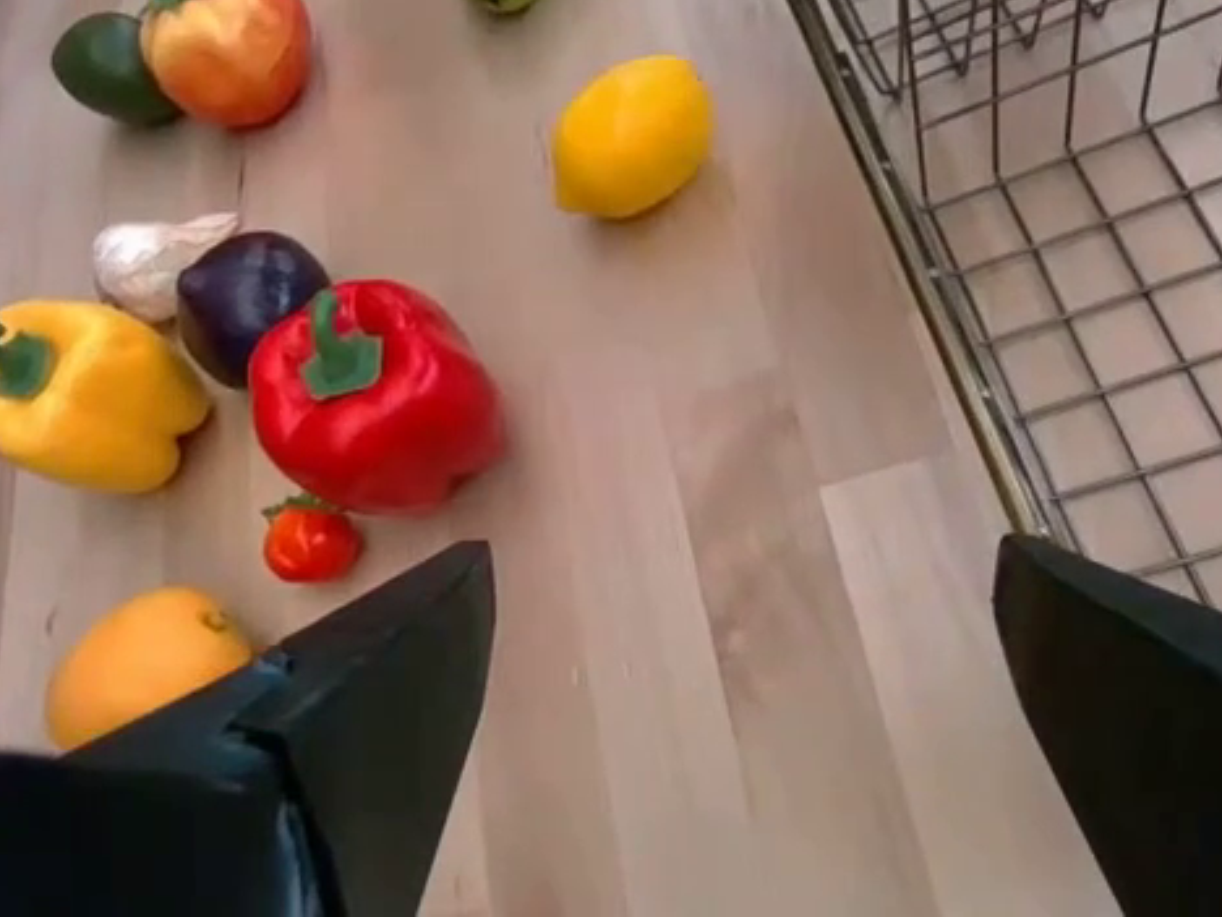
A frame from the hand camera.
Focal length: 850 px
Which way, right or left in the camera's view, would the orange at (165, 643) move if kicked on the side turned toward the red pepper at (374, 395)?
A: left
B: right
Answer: A: left
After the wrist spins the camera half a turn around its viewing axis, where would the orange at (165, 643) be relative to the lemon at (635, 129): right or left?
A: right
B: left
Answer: A: right
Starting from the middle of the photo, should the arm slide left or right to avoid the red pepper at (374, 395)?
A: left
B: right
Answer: B: right
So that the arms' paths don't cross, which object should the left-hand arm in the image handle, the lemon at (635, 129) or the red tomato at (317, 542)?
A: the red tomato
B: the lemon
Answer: A: the red tomato
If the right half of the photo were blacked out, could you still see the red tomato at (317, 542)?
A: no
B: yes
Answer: B: yes
